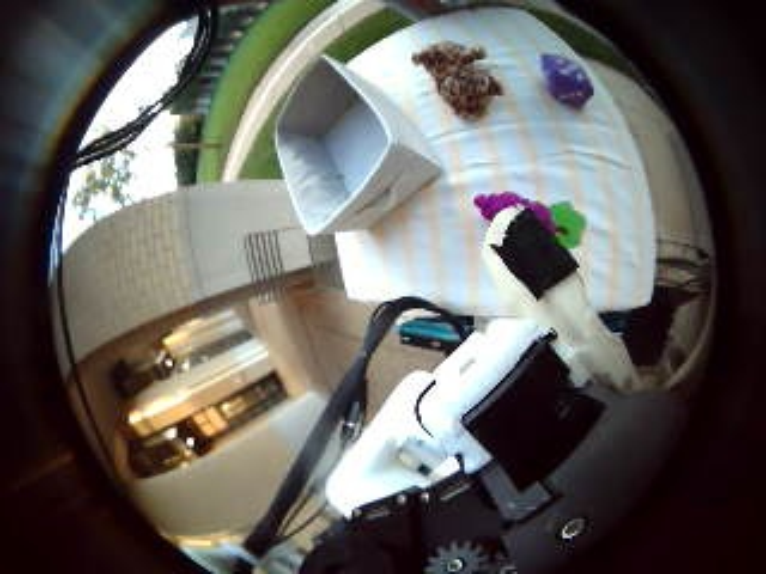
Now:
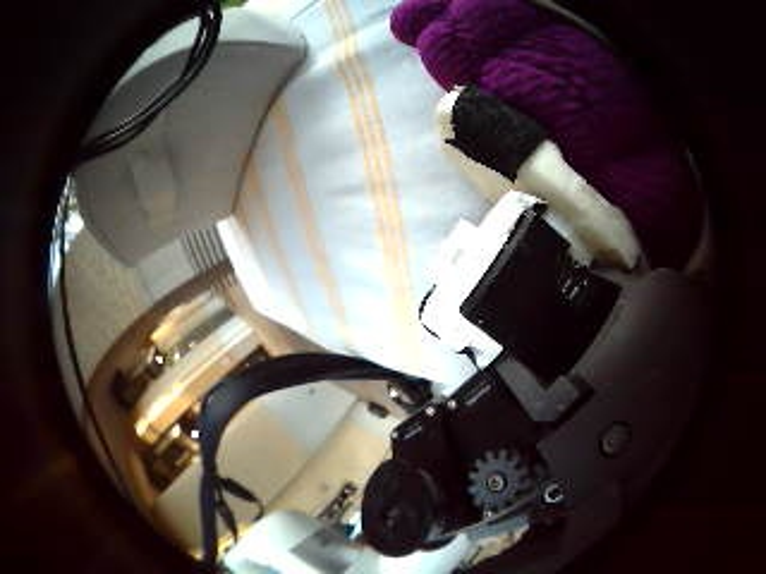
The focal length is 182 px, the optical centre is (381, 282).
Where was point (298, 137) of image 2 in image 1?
[436, 204]
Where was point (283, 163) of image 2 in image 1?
[426, 212]
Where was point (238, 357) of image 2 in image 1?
[250, 378]
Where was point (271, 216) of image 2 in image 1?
[410, 232]
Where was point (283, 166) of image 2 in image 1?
[426, 213]
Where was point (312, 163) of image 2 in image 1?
[442, 215]
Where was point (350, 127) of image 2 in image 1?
[459, 207]
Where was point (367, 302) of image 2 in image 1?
[456, 267]
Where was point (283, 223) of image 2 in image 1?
[418, 236]
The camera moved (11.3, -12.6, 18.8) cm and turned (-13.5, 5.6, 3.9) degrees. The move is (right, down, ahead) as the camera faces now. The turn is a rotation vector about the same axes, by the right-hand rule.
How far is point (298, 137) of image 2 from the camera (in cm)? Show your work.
In image 1: (436, 204)
Lens distortion: too large to triangulate
Depth ≈ 8.8 cm
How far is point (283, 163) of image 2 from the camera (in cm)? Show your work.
In image 1: (426, 212)
Lens distortion: too large to triangulate
Depth ≈ 10.5 cm
